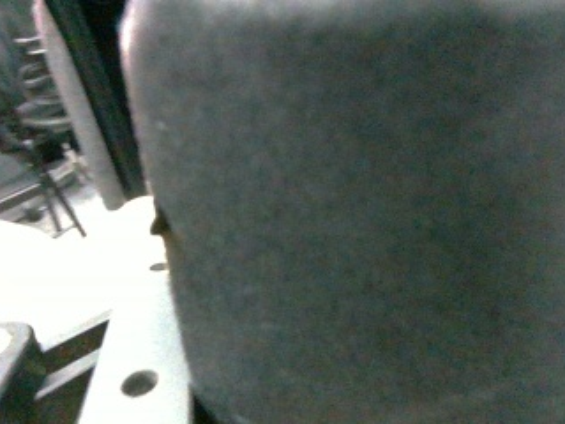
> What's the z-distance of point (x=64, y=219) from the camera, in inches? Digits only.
74.7
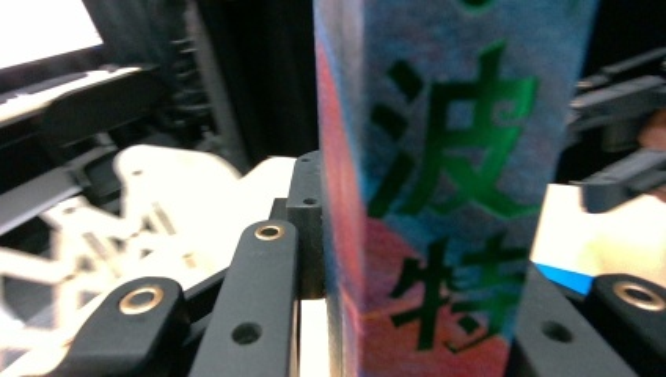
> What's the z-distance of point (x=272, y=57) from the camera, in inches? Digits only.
52.6
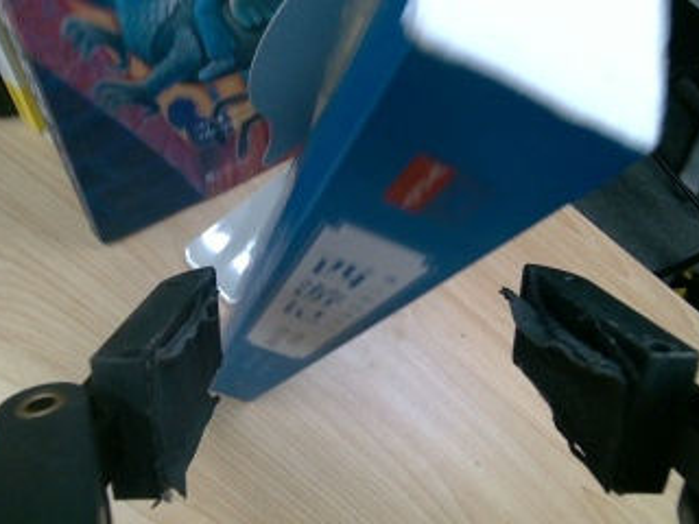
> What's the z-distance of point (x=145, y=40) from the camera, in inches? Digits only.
7.9
